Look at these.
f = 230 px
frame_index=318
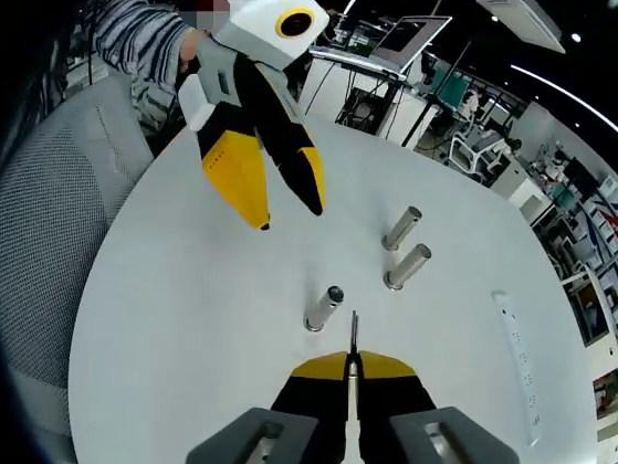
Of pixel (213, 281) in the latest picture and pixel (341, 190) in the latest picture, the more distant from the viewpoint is pixel (341, 190) in the latest picture.
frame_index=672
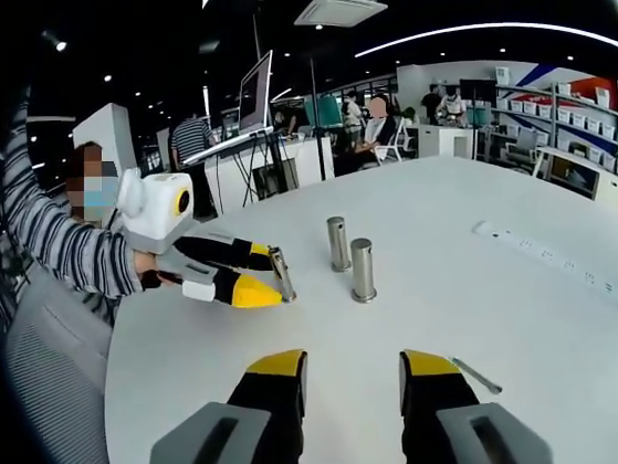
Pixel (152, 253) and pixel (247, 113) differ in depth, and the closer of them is pixel (152, 253).
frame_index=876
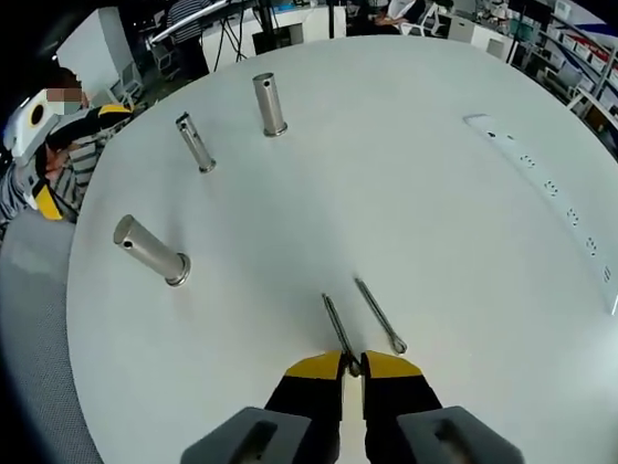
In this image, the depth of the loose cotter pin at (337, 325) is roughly 13 cm.
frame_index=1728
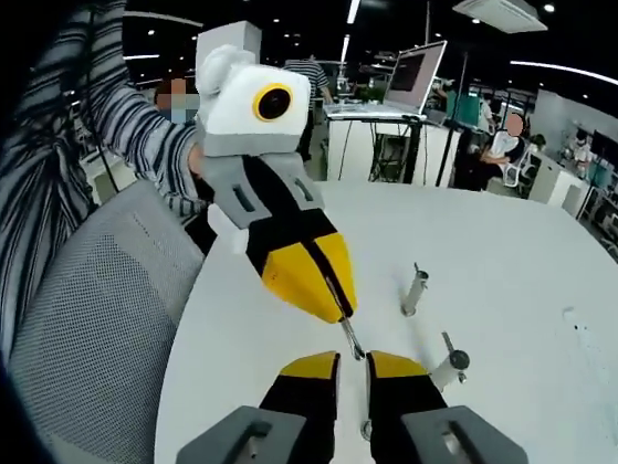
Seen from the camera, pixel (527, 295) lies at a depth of 23 cm.
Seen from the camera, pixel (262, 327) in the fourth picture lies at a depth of 24 cm.
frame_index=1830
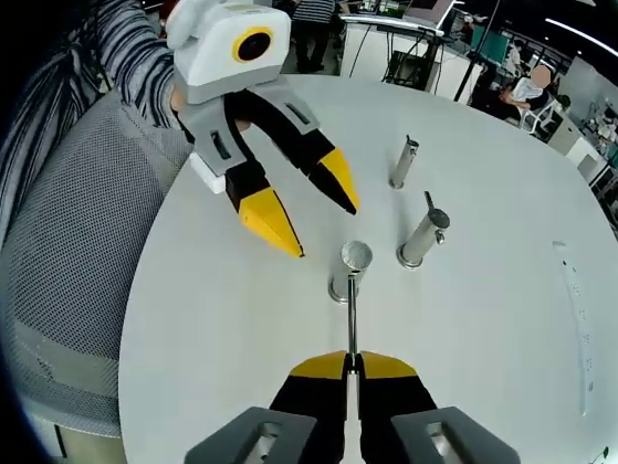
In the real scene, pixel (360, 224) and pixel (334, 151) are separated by 9 cm, point to point.
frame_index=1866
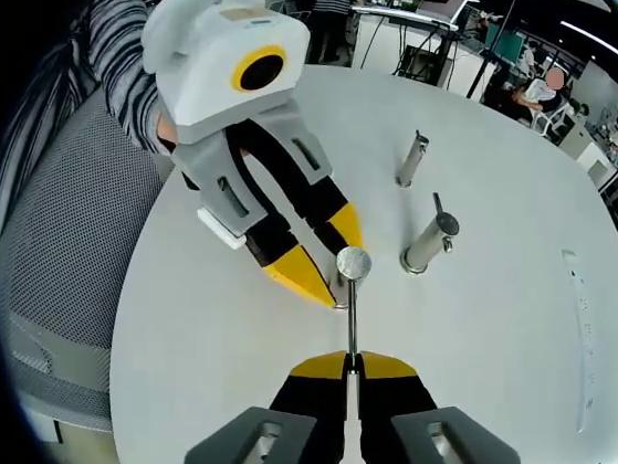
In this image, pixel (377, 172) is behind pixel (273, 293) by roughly 7 cm.
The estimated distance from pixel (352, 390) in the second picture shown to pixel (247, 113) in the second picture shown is 85 cm.
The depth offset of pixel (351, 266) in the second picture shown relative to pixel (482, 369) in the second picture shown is 16 cm.
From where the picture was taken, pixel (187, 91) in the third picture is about 38 cm away.
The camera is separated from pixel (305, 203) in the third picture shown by 17 cm.
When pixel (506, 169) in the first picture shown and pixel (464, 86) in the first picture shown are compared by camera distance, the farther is pixel (506, 169) in the first picture shown.
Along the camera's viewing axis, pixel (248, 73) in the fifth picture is 13 cm out.
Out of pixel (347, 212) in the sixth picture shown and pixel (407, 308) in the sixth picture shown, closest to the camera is pixel (347, 212) in the sixth picture shown.
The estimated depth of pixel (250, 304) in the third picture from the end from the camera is 27 cm.
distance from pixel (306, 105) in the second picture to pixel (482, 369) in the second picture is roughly 200 cm
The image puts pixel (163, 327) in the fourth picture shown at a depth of 24 cm.
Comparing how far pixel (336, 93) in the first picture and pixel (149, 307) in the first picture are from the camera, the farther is pixel (336, 93) in the first picture.
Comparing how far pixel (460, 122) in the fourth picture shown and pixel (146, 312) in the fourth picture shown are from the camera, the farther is pixel (460, 122) in the fourth picture shown.
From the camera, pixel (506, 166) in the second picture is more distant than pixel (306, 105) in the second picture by 142 cm.
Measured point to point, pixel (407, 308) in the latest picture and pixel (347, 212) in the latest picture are 10 cm apart.
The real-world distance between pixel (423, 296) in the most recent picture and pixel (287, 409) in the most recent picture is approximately 16 cm.
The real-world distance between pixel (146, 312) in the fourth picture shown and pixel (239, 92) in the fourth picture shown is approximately 26 cm.
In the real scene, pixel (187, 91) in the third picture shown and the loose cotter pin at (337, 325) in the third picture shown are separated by 51 cm, point to point.
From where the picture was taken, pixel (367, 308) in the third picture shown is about 13 cm away.
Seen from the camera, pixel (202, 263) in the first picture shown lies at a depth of 21 cm.
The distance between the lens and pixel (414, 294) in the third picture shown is 13 cm.
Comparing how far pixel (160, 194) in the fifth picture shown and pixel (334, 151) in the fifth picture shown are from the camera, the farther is pixel (160, 194) in the fifth picture shown.
